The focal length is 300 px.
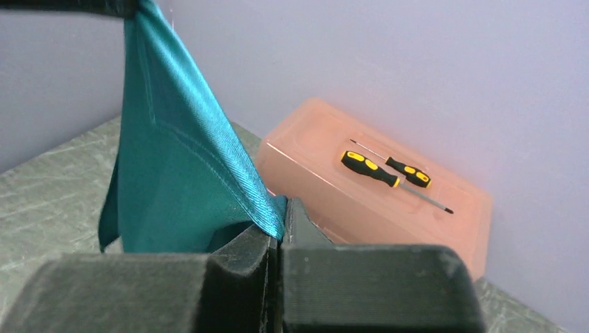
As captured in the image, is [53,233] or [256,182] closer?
[256,182]

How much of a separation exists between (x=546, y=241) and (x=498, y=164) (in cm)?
18.4

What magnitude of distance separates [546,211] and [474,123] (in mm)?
207

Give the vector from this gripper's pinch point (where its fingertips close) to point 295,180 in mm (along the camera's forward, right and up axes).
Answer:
(370, -2, -8)

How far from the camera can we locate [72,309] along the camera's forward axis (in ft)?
0.098

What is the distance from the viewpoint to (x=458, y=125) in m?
0.524

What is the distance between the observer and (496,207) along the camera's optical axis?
571mm

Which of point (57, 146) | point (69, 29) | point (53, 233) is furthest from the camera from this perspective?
point (57, 146)

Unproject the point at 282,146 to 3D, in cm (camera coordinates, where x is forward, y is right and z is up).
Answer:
(51.5, -3.0, 3.1)

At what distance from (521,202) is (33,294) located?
0.670m

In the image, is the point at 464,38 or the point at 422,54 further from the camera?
the point at 422,54

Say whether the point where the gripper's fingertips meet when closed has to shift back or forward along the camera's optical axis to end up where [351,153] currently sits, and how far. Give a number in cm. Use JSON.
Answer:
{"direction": "forward", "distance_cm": 35.4}

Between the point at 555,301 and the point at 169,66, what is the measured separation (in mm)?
827

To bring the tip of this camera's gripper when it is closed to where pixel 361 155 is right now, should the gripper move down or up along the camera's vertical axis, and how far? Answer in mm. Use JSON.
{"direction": "up", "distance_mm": 36}

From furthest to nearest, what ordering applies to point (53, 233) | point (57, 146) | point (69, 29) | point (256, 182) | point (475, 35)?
point (57, 146)
point (69, 29)
point (53, 233)
point (475, 35)
point (256, 182)

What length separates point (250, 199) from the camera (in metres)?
0.121

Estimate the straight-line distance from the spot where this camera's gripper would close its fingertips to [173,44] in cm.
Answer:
11.7

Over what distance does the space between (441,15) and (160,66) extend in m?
0.437

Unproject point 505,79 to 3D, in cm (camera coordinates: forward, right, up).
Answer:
(45.2, 31.2, 13.0)

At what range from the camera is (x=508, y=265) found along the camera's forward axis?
628mm

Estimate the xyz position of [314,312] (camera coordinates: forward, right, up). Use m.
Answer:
(0.029, 0.001, -0.014)

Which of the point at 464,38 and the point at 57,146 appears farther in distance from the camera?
the point at 57,146

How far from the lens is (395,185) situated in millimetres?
495

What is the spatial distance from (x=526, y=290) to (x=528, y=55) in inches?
19.89

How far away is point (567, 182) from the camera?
48.4 centimetres

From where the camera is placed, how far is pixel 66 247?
51.6 cm

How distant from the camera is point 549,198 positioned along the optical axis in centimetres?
51.2
